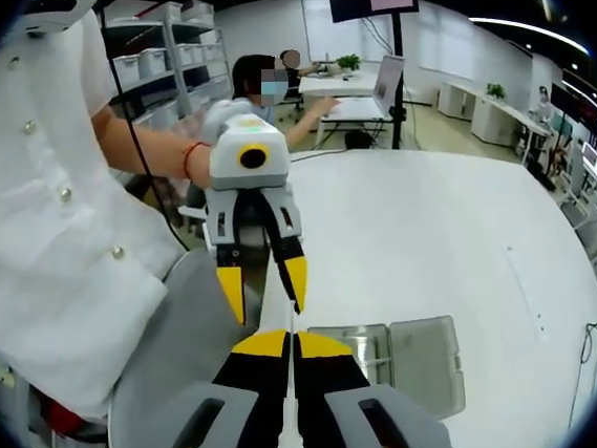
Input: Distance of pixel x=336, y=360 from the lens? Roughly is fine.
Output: about 0.08 m
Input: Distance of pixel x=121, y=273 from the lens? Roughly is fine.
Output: about 0.16 m
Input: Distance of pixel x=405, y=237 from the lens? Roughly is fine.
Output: about 0.43 m
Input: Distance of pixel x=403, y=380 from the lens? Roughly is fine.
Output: about 0.22 m
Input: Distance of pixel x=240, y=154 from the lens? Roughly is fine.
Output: about 0.18 m
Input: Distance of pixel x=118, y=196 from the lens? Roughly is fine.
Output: about 0.19 m
